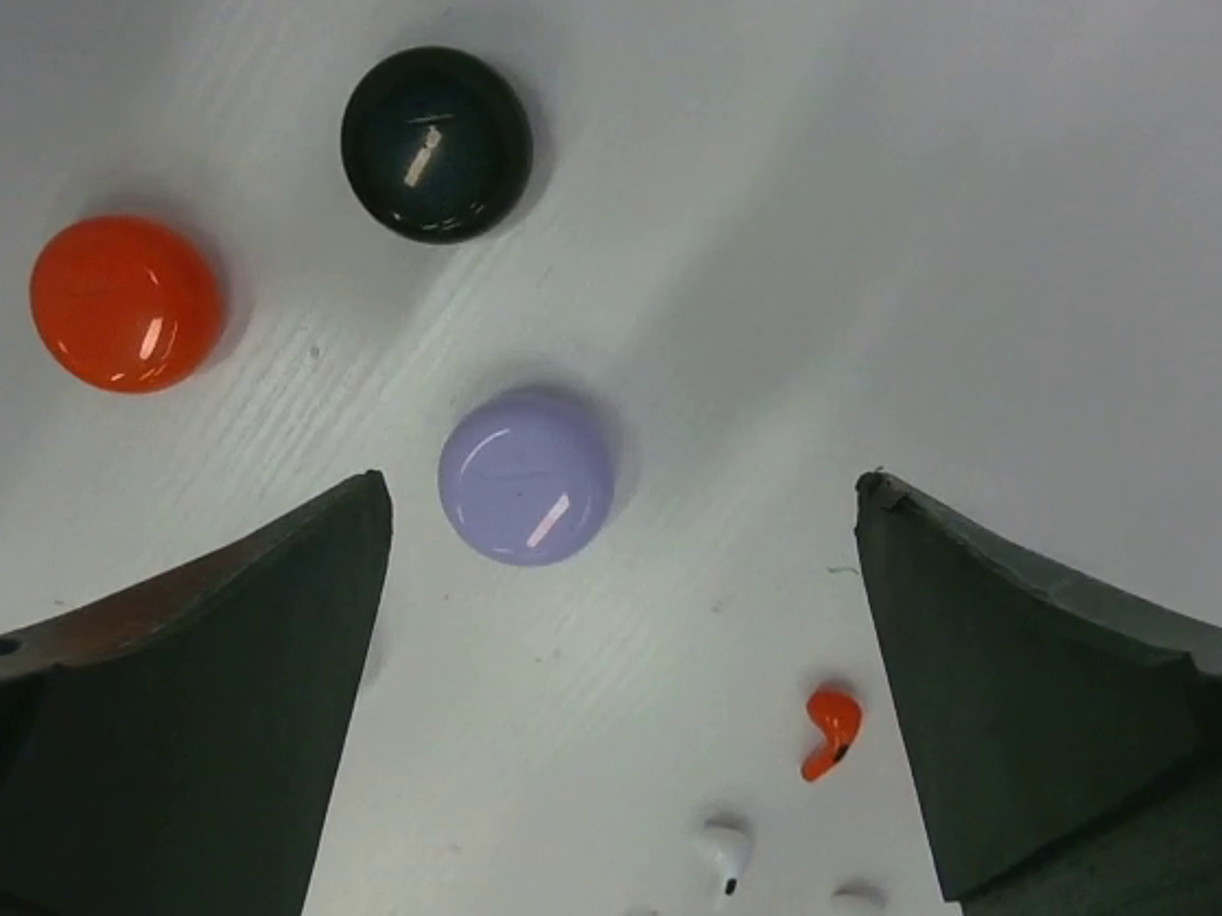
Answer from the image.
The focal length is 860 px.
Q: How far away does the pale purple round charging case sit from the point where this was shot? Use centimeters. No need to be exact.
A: 23 cm.
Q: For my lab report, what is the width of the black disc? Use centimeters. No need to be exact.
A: 5 cm.
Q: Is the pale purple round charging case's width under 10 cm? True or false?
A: True.
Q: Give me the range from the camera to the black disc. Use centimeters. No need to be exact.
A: 21 cm.
